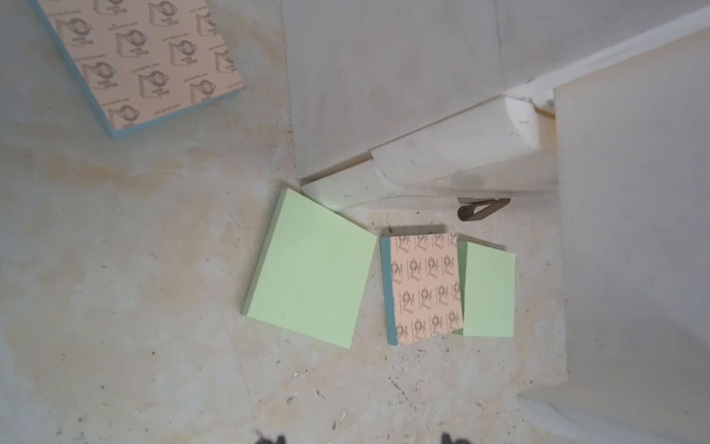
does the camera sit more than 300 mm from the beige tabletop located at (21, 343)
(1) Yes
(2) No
2

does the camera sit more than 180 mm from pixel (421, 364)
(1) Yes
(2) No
1

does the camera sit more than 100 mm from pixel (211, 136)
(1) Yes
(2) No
1

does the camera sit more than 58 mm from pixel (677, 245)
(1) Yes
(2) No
1

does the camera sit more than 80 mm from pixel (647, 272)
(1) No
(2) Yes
2

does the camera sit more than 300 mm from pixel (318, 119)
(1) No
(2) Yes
1

